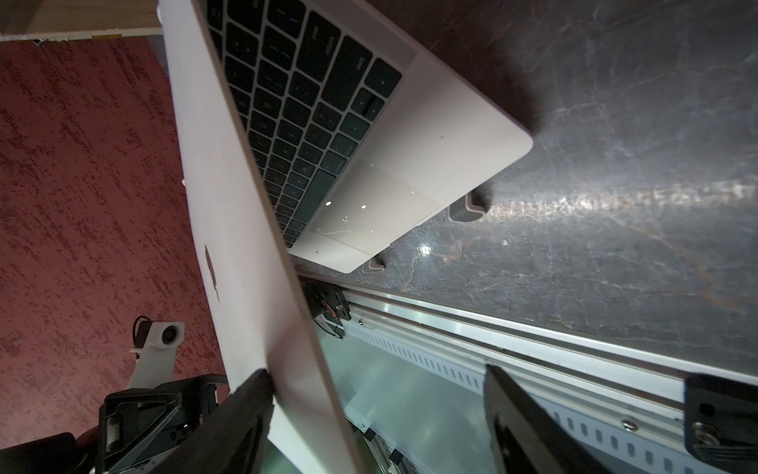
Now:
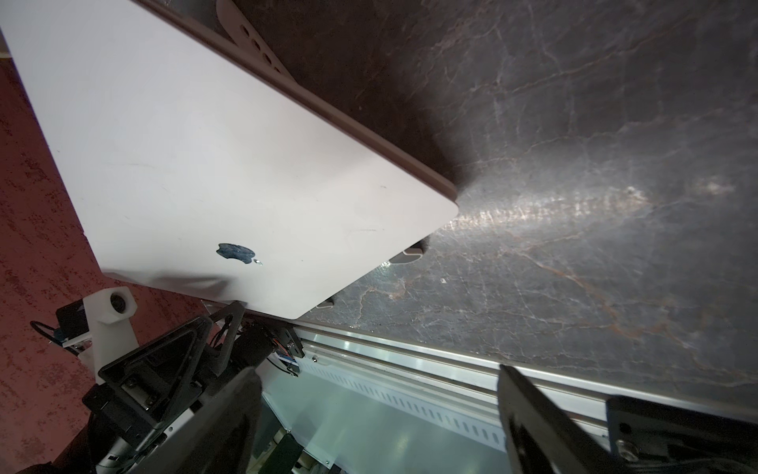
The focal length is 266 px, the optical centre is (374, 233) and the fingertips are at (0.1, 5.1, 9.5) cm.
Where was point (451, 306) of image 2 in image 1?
[510, 270]
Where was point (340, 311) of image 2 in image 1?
[390, 275]
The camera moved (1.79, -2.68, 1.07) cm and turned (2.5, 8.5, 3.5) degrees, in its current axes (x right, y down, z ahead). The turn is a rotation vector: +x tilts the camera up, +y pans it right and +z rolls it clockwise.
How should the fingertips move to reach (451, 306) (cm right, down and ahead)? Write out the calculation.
In image 1: (510, 270)
Lens distortion: small, but non-square pixels can throw off triangulation
Estimated depth ≈ 24.3 cm
Right of the camera ≈ 7.0 cm
Down from the camera ≈ 6.2 cm
Offset = (right, down, depth) - fingertips = (7.0, 6.2, 24.3) - (0.1, 5.1, 9.5) = (6.9, 1.1, 14.8) cm
Between the fingers? no
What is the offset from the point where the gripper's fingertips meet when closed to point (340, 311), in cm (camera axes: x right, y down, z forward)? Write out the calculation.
In image 1: (390, 275)
Lens distortion: small, but non-square pixels can throw off triangulation
Estimated depth ≈ 35.4 cm
Right of the camera ≈ -4.6 cm
Down from the camera ≈ 9.7 cm
Offset = (right, down, depth) - fingertips = (-4.6, 9.7, 35.4) - (0.1, 5.1, 9.5) = (-4.7, 4.6, 25.9) cm
Between the fingers? no
